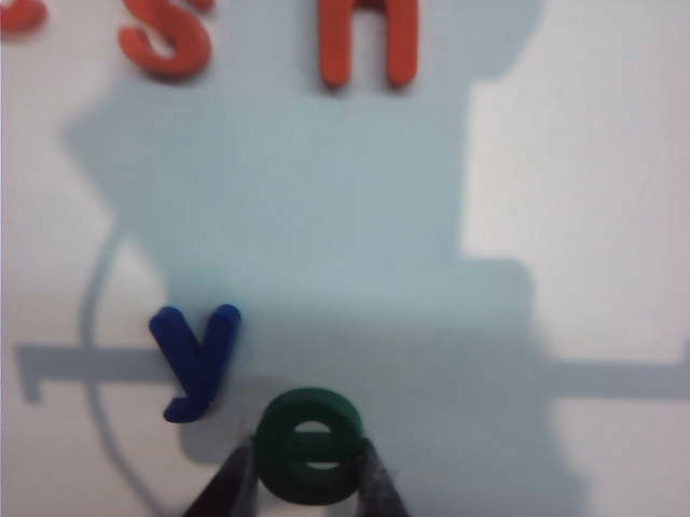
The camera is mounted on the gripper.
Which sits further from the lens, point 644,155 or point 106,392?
Point 106,392.

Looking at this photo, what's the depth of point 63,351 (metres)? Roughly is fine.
0.14 m.

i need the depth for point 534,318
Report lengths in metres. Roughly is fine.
0.13 m.

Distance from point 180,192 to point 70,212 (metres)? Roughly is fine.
0.03 m.

